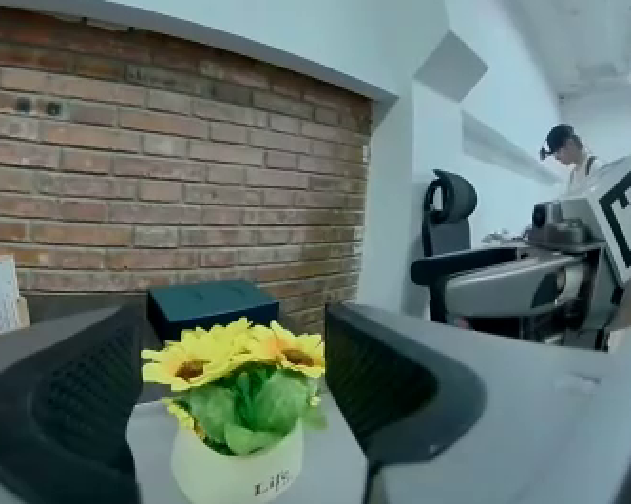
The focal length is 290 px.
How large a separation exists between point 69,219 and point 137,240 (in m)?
0.172

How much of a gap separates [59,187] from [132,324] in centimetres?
63.8

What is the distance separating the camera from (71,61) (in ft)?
1.273

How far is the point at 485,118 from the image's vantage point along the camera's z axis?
1.478m

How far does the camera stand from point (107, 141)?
50.1 centimetres

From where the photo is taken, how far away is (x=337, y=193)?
1015 millimetres

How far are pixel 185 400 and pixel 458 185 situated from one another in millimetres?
950

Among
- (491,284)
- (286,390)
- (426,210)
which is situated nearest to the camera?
(491,284)

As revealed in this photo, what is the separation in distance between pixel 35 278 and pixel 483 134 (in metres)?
2.150

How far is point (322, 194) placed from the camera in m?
0.971

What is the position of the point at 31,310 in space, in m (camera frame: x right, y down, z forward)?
(-0.549, 0.162, 0.414)

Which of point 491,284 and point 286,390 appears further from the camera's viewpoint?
point 286,390

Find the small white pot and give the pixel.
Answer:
(234, 472)

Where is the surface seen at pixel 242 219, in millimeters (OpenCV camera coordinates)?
(-203, -87, 790)

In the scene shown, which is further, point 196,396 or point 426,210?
point 426,210

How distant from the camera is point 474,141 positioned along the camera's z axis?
5.615 ft

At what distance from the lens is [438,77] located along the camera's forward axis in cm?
95.4

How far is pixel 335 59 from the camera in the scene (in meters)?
0.729
